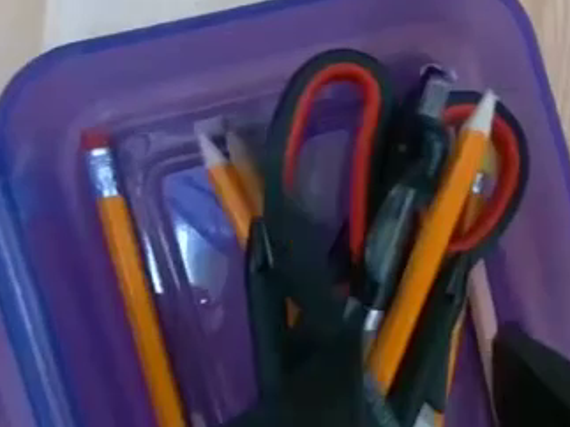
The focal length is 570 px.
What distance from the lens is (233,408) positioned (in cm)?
17.3

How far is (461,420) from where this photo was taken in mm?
170

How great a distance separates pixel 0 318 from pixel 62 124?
0.058m

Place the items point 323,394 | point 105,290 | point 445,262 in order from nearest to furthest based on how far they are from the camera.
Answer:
1. point 323,394
2. point 445,262
3. point 105,290

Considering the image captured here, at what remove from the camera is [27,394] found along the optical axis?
0.159 meters

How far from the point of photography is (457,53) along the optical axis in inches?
6.06

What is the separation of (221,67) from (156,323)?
0.075 m

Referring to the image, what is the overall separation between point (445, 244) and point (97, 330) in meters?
0.099

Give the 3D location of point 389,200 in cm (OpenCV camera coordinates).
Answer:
(2.7, -0.3, 14.3)

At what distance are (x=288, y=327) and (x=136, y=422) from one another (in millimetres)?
56

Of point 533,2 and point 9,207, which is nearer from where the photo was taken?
point 9,207

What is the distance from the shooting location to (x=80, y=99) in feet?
0.533

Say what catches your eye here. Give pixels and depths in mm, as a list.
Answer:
- black pen (389,240): 141 mm

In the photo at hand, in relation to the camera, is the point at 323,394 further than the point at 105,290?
No

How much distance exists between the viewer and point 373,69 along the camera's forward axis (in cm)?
15.5

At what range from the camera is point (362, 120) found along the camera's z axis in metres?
0.159

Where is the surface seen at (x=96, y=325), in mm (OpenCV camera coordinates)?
(-52, 32, 168)

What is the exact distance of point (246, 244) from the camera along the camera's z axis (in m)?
0.160
